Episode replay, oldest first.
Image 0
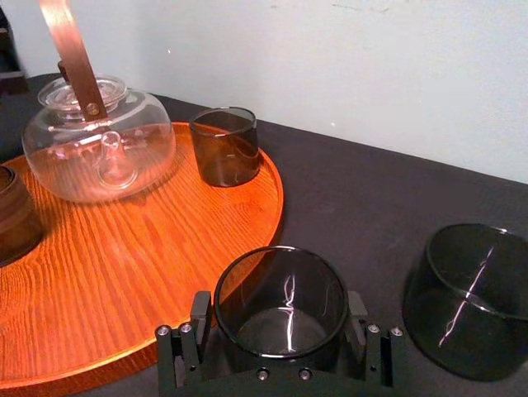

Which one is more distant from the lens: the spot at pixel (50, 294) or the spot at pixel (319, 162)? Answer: The spot at pixel (319, 162)
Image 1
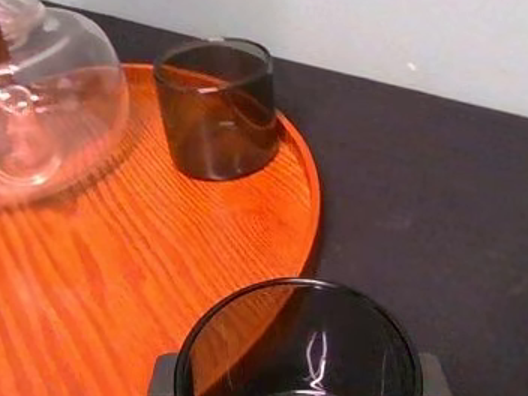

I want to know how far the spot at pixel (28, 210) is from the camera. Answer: 13.0 inches
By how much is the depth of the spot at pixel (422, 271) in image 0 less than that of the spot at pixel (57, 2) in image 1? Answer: 18.6 inches
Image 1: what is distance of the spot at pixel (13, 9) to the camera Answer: 12.7 inches
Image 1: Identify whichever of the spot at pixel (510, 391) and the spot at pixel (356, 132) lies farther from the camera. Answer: The spot at pixel (356, 132)
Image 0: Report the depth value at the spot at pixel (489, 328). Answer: 5.8 inches
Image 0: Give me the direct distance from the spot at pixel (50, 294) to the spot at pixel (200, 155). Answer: 6.6 inches
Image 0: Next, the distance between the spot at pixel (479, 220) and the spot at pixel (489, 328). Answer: 6.2 inches
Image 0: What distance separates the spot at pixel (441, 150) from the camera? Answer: 14.1 inches
